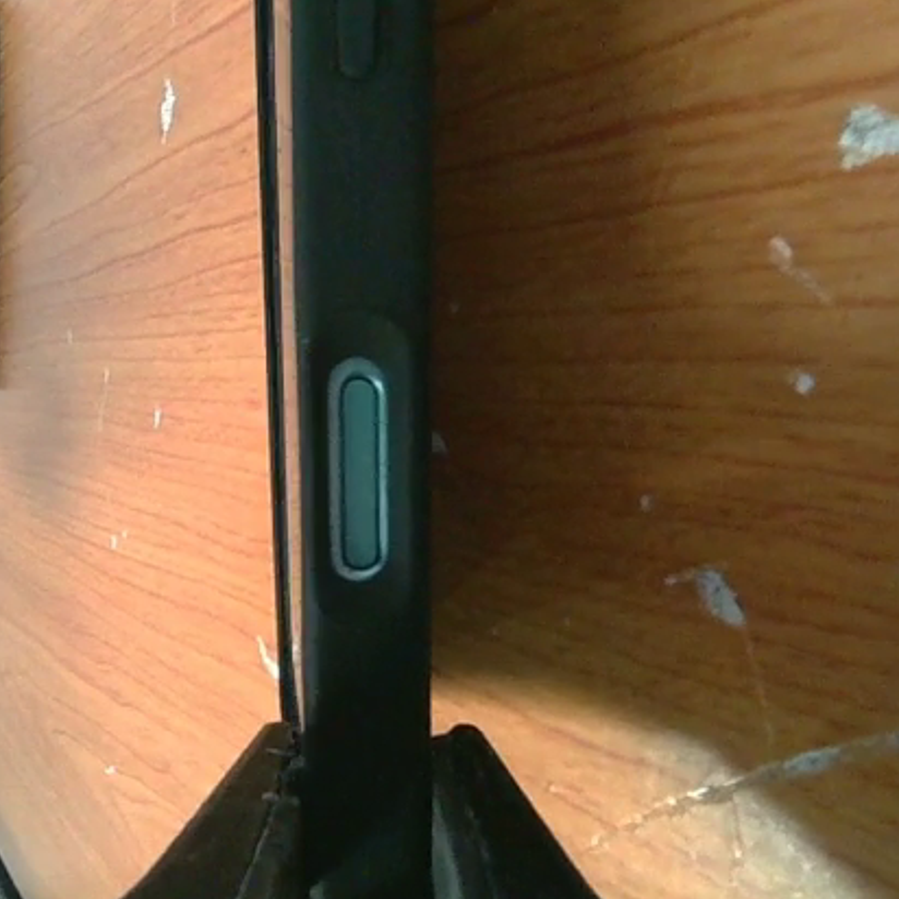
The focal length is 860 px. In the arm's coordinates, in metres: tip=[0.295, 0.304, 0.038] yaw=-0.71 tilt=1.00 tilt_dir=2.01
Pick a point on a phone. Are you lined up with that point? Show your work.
Phone: pixel (345, 12)
Going straight down, the gripper lands at: (552, 696)
Gap right in the image ≈ 0.016 m, after correcting for the viewing angle (in raw pixels, the point is left of the landing spot)
Gap up in the image ≈ 0.070 m
Image right, in the arm's axes = (cos(yaw), sin(yaw)) = (cos(-0.71), sin(-0.71)) = (0.758, -0.652)
Image up, in the arm's axes = (-sin(yaw), cos(yaw)) = (0.652, 0.758)
Move = gap right · image right + gap up · image up = 0.016 · (0.758, -0.652) + 0.070 · (0.652, 0.758) = (0.058, 0.043) m
Target = tip + move = (0.295, 0.304) + (0.058, 0.043) = (0.353, 0.347) m
Length of the move = √(0.058² + 0.043²) = 0.072 m
Lined up (within 0.02 m)? 0.072 ≥ 0.02, so no
